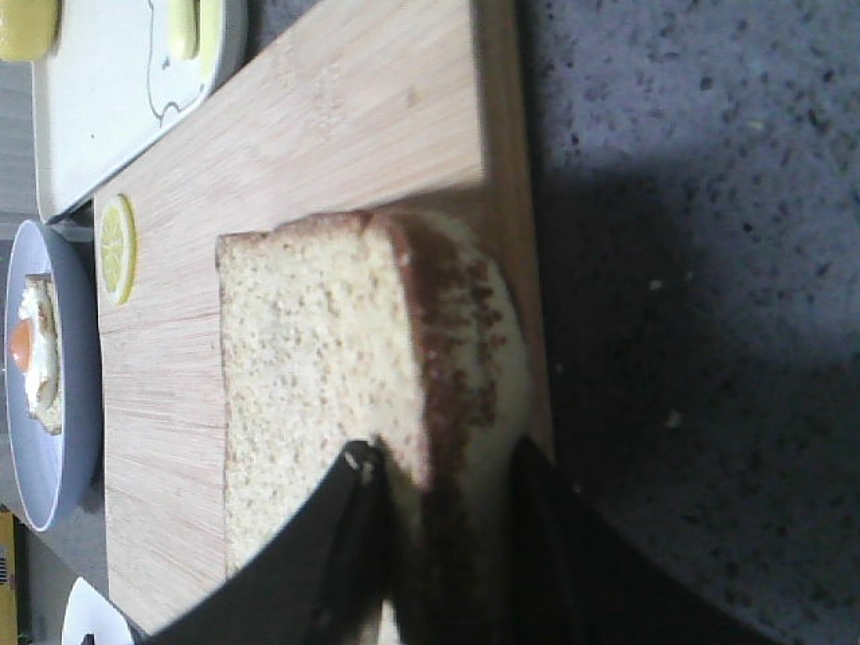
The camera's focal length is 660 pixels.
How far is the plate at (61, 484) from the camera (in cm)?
44.2
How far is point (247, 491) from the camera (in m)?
0.195
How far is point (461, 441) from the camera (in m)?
0.095
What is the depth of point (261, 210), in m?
0.231
